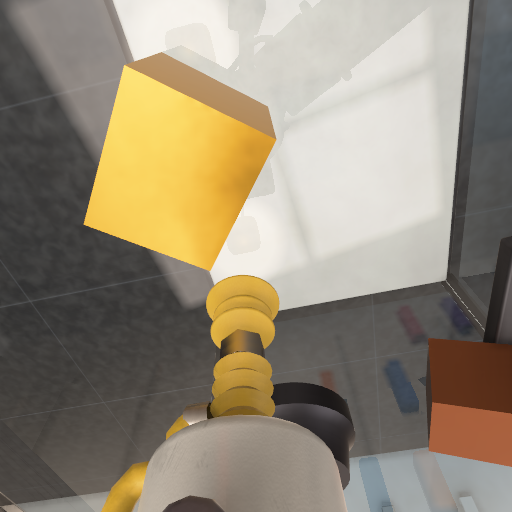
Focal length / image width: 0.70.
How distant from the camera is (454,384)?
0.20 m

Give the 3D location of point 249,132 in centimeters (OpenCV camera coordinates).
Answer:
(-0.2, -3.6, 10.5)

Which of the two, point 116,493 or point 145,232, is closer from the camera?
point 116,493

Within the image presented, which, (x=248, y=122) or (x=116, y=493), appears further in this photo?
(x=248, y=122)

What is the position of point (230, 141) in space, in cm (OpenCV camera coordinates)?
(-0.7, -3.4, 10.6)

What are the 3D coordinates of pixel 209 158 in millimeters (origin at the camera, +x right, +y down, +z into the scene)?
(-14, -29, 109)

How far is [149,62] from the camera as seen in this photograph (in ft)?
0.37

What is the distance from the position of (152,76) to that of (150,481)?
96 millimetres

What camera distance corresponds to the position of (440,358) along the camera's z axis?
0.21m

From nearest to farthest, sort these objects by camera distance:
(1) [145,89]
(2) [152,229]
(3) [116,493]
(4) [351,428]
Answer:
1. (3) [116,493]
2. (1) [145,89]
3. (2) [152,229]
4. (4) [351,428]

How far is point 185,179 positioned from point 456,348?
189mm

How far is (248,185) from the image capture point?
11.4cm

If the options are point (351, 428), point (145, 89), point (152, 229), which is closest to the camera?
point (145, 89)

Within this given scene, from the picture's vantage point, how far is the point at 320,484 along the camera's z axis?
0.202ft

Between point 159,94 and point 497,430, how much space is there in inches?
8.63

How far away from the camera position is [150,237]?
123 millimetres

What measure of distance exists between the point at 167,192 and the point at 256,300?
0.145 ft

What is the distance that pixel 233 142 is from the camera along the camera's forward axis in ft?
0.35

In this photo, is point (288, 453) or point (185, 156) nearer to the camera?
point (288, 453)

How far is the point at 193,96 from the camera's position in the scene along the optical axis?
4.02 inches

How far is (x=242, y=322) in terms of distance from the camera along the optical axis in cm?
10.7

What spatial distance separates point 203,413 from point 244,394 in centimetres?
1.1
